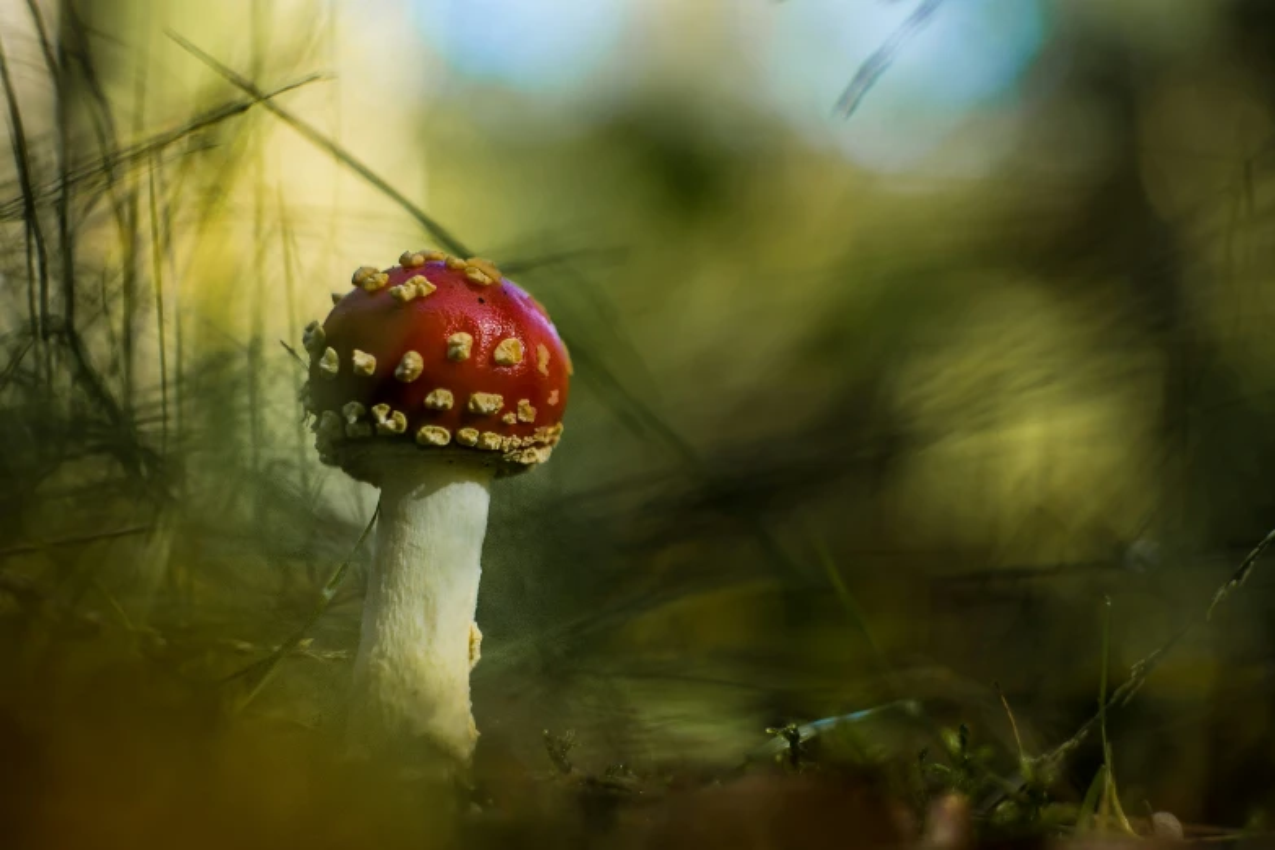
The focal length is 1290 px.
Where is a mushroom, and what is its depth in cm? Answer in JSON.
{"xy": [430, 471], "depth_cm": 27.2}
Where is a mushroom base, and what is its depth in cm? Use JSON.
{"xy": [420, 613], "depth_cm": 27.7}
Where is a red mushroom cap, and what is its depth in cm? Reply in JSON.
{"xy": [438, 365], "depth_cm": 25.4}
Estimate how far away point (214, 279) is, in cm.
34.5
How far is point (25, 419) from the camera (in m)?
0.28
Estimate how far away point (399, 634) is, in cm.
27.5
